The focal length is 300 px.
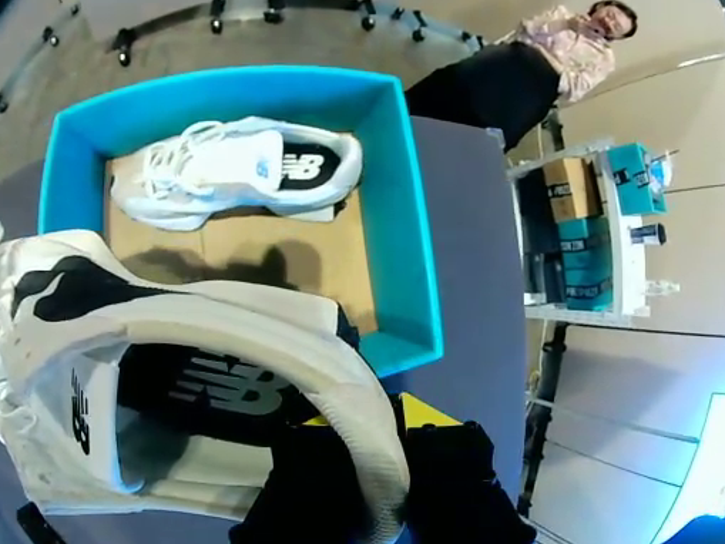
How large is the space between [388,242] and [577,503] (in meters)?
2.183

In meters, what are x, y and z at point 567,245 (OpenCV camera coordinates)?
(0.933, -0.132, 1.139)

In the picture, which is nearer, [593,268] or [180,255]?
[180,255]

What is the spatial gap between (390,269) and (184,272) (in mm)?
249

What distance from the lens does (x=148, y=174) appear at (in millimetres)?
229

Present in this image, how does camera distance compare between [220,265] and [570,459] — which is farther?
[570,459]

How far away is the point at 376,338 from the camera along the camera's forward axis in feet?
1.200

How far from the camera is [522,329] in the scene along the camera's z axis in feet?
1.697

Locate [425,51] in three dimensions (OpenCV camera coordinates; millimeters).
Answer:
(340, -1311, 1399)

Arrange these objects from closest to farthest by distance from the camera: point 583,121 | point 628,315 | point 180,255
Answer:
point 180,255 < point 628,315 < point 583,121

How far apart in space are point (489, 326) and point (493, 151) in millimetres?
334

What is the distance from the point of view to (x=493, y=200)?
50.0 centimetres

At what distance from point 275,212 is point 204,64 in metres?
1.259

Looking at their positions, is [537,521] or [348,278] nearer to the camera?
[348,278]

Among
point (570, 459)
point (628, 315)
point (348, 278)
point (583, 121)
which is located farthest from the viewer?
point (583, 121)

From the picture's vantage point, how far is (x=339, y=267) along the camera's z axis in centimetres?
38.8

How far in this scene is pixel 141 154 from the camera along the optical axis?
0.771 feet

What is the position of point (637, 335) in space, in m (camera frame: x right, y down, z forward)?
(1.494, 0.331, 1.095)

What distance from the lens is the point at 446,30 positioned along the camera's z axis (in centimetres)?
148.0

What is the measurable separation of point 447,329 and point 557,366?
5.538ft

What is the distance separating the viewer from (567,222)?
1.115 m

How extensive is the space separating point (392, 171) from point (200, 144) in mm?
203

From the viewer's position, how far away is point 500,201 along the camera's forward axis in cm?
50.7
